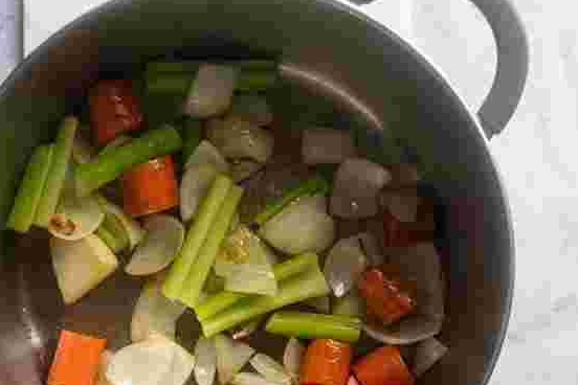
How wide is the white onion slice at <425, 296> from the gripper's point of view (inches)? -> 1.5 in.
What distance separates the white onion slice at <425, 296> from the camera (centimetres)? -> 76.1 cm.
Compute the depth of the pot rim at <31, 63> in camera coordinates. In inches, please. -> 27.3 in.
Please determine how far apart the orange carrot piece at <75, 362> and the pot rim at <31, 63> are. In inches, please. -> 5.8 in.
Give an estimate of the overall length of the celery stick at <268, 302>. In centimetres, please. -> 6.3 cm.
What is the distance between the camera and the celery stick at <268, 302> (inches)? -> 29.8 in.
